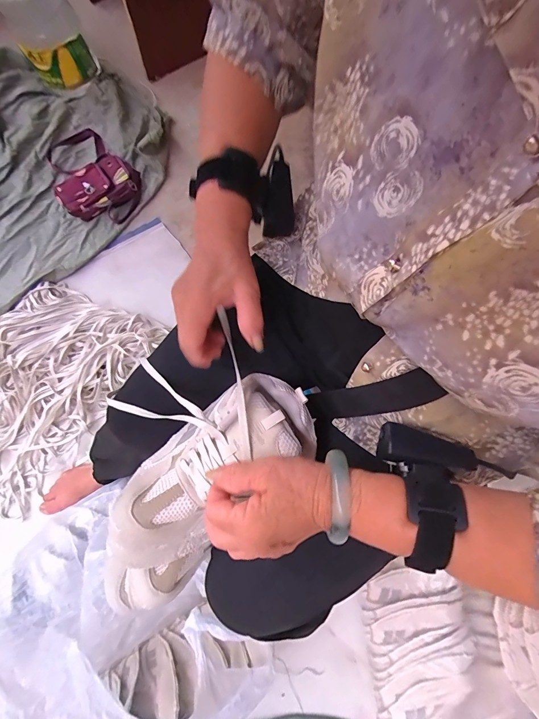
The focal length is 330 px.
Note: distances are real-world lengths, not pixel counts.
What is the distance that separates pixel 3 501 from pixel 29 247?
626 millimetres

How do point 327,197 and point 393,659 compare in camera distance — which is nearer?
point 327,197

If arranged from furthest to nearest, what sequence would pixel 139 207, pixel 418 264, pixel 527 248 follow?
pixel 139 207 → pixel 418 264 → pixel 527 248

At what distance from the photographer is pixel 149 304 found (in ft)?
2.82

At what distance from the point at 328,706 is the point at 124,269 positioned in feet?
3.40

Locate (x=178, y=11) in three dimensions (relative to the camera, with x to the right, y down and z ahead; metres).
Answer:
(-0.249, -0.948, 0.912)

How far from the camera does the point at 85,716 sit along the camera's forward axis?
37.4 centimetres

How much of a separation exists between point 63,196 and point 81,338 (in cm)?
39.6

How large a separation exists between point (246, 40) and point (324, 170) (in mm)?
131

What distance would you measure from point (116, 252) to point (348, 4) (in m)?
0.81

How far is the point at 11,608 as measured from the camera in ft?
1.65

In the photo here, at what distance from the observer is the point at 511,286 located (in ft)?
0.53

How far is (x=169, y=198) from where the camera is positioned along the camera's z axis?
0.91 meters

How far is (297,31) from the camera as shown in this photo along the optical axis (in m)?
0.26

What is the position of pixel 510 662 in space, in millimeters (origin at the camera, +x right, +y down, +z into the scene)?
(364, 457, 505)

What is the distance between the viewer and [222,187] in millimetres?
288

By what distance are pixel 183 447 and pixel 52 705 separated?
12.96 inches

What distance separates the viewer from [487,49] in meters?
0.15

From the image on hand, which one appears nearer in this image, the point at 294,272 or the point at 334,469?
the point at 334,469

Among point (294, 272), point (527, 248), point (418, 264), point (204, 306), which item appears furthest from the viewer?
point (294, 272)

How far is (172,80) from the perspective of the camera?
100.5 centimetres

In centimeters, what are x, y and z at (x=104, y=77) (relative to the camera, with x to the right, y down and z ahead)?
(-47.8, -82.0, 97.2)

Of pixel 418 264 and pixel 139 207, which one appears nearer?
pixel 418 264
